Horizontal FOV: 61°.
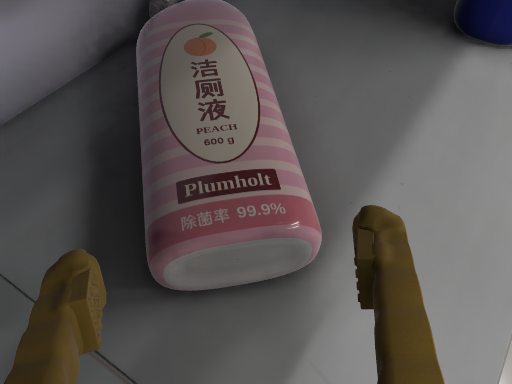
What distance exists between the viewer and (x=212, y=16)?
0.29 metres

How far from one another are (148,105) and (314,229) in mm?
119

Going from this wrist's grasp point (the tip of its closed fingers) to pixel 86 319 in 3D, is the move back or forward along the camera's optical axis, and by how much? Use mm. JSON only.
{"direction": "back", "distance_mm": 38}

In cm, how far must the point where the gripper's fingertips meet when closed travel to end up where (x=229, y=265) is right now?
3.9

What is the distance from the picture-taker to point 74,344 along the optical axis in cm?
12.2

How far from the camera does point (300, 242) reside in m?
0.20

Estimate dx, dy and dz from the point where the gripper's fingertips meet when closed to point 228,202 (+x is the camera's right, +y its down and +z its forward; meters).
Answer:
(-0.002, -0.020, 0.024)

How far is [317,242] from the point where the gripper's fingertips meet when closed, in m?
0.05

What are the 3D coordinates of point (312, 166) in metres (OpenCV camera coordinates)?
(0.036, -0.016, 0.280)

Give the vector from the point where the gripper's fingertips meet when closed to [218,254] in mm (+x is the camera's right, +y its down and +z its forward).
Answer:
(-6, 3, 28)

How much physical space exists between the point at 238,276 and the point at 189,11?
185 millimetres

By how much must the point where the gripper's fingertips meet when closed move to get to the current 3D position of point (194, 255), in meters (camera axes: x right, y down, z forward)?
(-0.016, 0.003, 0.019)

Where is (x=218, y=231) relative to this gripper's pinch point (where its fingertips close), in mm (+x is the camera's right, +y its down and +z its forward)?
(-5, -8, 16)

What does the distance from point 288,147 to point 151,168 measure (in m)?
0.07

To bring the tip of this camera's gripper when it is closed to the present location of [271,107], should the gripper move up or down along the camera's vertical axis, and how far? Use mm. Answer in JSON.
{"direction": "up", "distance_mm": 73}

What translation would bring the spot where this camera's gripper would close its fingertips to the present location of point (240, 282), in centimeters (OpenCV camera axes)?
(0.3, 2.0, 4.8)

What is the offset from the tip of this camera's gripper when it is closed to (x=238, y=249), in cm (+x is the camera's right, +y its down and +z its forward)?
(0.3, 0.1, 2.8)

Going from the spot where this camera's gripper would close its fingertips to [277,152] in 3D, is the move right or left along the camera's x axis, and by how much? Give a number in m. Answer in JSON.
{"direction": "right", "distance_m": 0.022}

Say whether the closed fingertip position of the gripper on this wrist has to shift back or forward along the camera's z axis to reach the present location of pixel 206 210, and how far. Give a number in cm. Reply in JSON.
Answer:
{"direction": "forward", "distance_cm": 2.2}

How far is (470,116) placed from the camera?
316 millimetres
